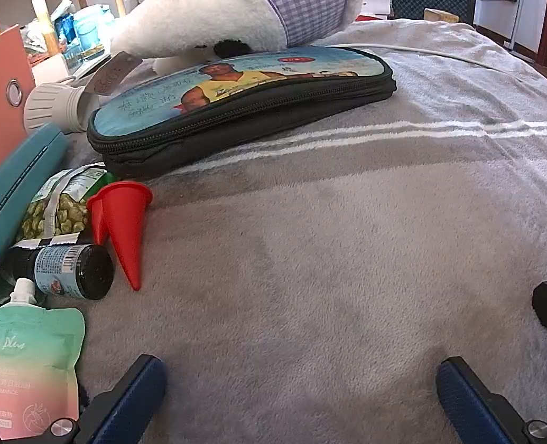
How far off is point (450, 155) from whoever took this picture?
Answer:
0.245 metres, roughly.
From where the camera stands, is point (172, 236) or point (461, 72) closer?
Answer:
Point (172, 236), it seems.
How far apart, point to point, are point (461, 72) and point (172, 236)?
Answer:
0.452 metres
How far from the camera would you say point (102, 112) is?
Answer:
0.325 metres.
